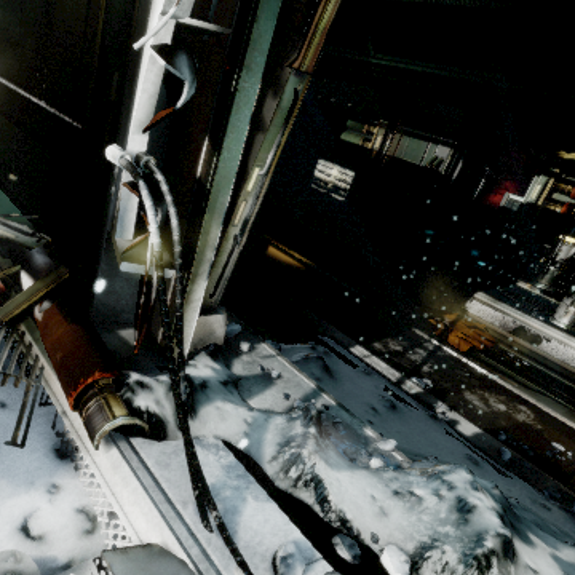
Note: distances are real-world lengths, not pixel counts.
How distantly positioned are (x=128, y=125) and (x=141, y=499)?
2.11m

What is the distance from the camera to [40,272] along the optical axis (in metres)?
3.87

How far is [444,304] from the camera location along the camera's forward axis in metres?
8.81

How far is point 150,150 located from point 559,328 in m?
6.93

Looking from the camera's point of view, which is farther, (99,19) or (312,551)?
(99,19)

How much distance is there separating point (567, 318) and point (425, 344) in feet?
8.53

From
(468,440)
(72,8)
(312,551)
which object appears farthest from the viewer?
(468,440)

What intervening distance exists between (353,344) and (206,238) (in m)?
3.24

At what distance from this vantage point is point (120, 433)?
8.83ft

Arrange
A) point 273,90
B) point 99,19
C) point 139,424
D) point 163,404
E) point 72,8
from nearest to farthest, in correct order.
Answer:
point 139,424 → point 163,404 → point 273,90 → point 99,19 → point 72,8

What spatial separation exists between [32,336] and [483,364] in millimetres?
5496

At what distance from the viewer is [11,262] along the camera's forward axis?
168 inches

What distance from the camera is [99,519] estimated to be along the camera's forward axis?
7.72ft

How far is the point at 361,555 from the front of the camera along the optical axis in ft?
8.12

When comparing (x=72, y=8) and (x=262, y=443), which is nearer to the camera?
(x=262, y=443)

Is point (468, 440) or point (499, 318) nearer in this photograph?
point (468, 440)

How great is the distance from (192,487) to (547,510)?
3054mm

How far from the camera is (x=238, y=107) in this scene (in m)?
3.04

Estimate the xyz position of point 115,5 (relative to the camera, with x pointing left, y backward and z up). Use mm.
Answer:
(1346, -4038, 2149)

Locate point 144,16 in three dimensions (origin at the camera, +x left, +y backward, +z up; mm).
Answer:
(820, -2957, 1503)

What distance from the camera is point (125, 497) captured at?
7.81 feet

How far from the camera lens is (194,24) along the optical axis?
98.5 inches

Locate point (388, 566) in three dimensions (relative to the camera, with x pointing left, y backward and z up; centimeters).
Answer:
(-48, -241, -135)
